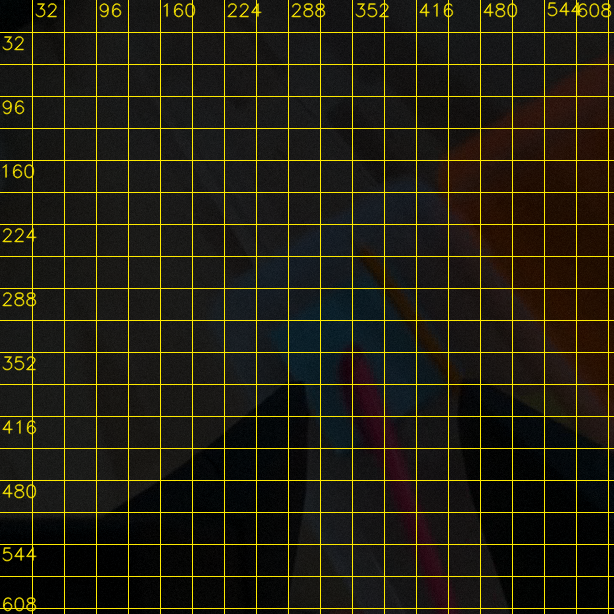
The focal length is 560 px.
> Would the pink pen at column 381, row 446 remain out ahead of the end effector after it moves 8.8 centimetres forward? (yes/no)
yes
